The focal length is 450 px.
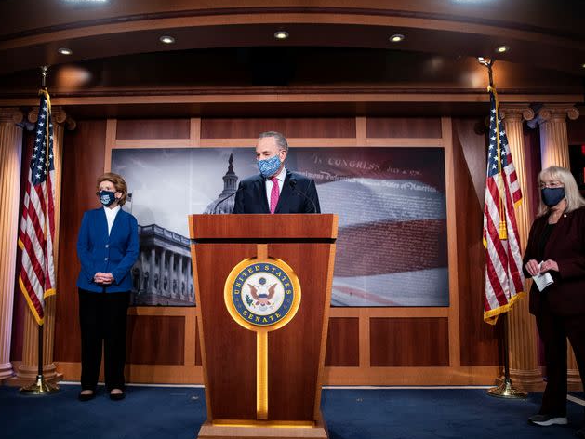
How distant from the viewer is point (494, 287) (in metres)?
3.91

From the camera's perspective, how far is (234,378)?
2.05 m

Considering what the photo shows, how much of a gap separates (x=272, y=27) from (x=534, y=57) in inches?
90.2

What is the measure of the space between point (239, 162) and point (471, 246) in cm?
243

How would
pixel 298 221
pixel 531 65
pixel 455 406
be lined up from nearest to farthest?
pixel 298 221 < pixel 455 406 < pixel 531 65

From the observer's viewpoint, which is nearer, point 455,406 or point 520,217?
point 455,406

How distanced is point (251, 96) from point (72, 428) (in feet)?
10.1

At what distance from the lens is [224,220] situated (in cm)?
202

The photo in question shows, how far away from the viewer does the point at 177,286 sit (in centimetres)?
431

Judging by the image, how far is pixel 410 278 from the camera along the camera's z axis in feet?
14.3

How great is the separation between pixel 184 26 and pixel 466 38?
7.53 feet

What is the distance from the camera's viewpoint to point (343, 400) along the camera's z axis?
11.8ft

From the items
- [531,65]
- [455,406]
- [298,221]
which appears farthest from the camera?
[531,65]

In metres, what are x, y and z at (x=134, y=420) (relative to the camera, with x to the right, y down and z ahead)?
(-1.03, 1.31, 2.87)

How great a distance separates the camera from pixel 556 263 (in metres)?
2.68

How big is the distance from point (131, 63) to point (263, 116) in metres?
1.39

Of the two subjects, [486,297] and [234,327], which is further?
[486,297]

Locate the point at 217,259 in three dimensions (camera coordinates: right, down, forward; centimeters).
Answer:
(-35, 18, 204)

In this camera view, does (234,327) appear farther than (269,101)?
No

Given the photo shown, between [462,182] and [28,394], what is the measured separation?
4.38 metres

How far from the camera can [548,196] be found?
113 inches

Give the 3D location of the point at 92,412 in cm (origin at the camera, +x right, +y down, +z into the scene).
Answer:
(-139, 134, 305)

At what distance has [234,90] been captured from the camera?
4276 mm
